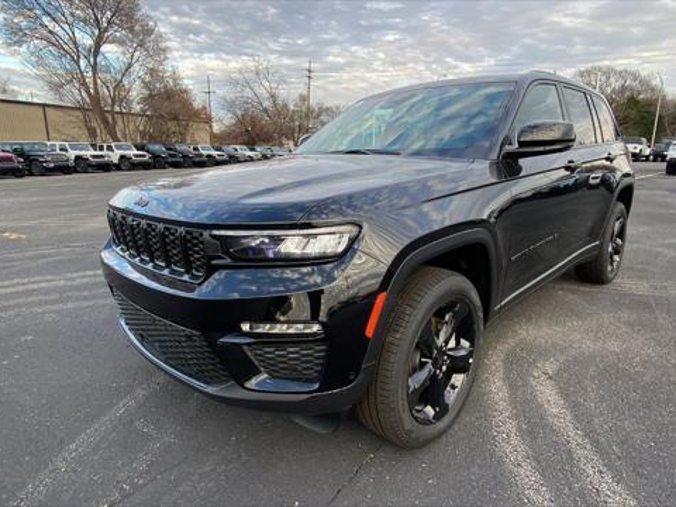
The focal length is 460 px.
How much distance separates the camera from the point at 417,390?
82.6 inches

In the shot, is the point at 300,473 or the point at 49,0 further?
the point at 49,0

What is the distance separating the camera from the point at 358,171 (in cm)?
221

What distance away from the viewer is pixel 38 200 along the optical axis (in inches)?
485

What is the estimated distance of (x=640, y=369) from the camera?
283cm

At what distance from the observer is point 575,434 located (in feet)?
7.35

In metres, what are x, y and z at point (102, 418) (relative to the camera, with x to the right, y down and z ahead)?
(-1.25, 0.88, 2.49)

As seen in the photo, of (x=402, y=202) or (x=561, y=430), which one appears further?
(x=561, y=430)

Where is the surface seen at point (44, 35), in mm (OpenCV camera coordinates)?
(-21832, -16218, 35045)

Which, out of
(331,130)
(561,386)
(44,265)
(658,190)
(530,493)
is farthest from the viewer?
(658,190)

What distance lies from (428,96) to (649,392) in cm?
225

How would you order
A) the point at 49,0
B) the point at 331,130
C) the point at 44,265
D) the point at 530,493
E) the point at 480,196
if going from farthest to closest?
the point at 49,0, the point at 44,265, the point at 331,130, the point at 480,196, the point at 530,493

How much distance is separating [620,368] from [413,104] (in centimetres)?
216

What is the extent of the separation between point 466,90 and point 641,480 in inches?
90.7

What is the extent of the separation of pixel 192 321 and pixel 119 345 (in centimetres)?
191

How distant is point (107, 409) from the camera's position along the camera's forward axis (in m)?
2.58

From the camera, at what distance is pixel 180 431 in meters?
2.35

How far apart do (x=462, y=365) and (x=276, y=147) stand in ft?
176

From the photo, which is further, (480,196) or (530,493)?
(480,196)

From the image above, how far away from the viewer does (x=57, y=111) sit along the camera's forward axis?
1746 inches

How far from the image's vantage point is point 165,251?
1.95 metres

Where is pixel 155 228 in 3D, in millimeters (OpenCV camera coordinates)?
(-780, -106, 2002)

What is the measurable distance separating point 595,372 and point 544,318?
0.84m
